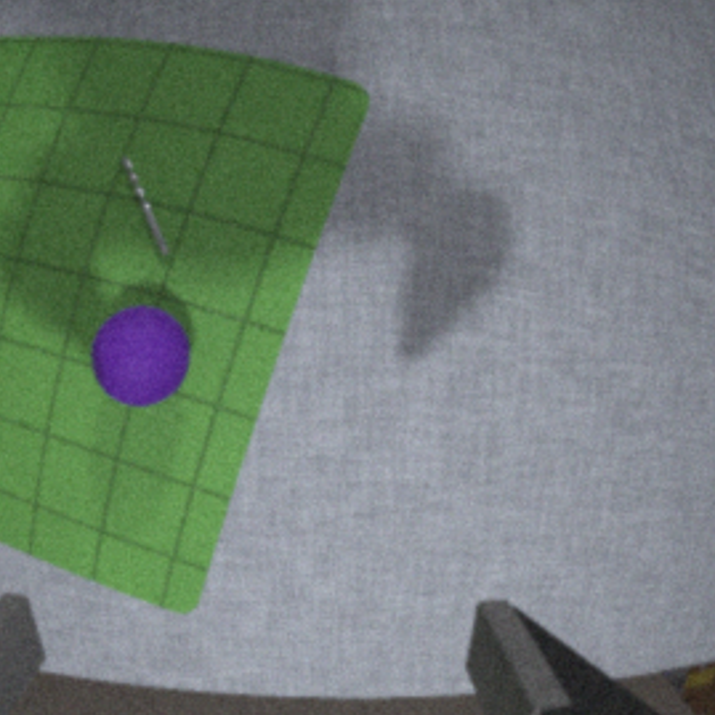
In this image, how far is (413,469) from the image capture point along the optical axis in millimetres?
234

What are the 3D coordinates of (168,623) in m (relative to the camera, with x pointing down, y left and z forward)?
(0.140, 0.101, 0.229)

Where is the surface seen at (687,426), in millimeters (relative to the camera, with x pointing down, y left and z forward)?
(27, -187, 244)

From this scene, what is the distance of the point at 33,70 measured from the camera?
0.677 feet

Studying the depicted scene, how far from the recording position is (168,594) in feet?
0.748

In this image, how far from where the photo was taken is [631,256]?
23.6 centimetres

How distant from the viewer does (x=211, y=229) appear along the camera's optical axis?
0.722 ft

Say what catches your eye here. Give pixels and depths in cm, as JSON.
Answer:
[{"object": "ball", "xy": [139, 357], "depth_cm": 18.0}]

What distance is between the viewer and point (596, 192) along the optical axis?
0.233 metres

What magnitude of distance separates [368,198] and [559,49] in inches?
5.59

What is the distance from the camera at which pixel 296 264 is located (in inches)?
8.82

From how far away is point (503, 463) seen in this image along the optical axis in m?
0.237

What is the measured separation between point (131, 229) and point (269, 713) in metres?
0.651
